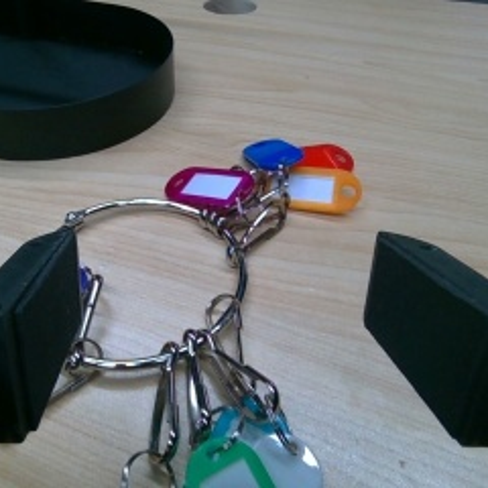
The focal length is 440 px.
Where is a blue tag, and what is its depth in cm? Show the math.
Location: (271, 153)
Edges: (246, 159), (300, 149)
Span in pixels = √((300 - 246)² + (159 - 149)²) = 55 px
Actual span ≈ 2.6 cm
Distance = focal length · actual span / span in pixels = 440 · 2.6 / 55 = 20.8 cm
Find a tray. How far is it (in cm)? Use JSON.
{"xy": [21, 80], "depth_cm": 30.1}
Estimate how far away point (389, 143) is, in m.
0.245
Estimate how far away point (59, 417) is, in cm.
13.6
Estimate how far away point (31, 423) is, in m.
0.071
